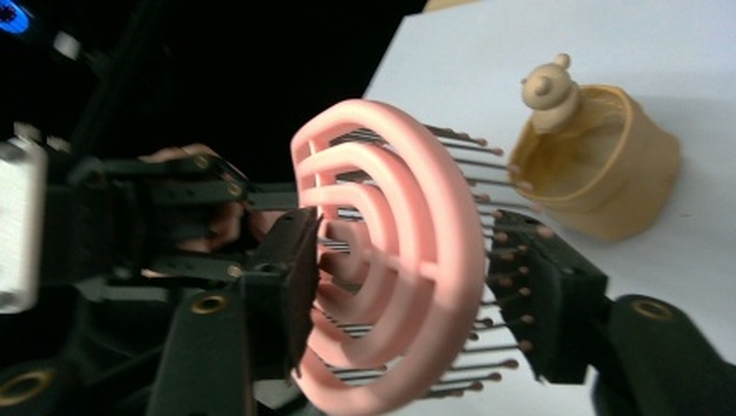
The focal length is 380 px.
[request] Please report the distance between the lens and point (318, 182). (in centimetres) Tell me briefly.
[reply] The camera is 13.7 cm from point (318, 182).
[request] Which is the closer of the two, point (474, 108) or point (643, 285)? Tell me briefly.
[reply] Point (643, 285), by the look of it.
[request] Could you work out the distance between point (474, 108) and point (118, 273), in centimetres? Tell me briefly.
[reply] Estimated: 34.0 cm.
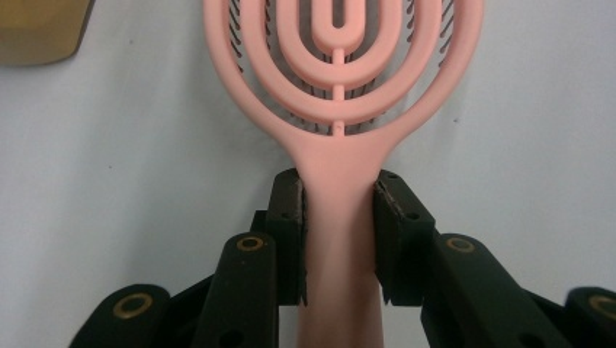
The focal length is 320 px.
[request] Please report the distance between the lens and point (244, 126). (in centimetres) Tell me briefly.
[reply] The camera is 11.8 cm from point (244, 126).
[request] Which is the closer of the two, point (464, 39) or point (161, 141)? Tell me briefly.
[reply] Point (464, 39), by the look of it.
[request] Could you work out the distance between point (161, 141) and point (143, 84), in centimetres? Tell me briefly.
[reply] Estimated: 2.3 cm.
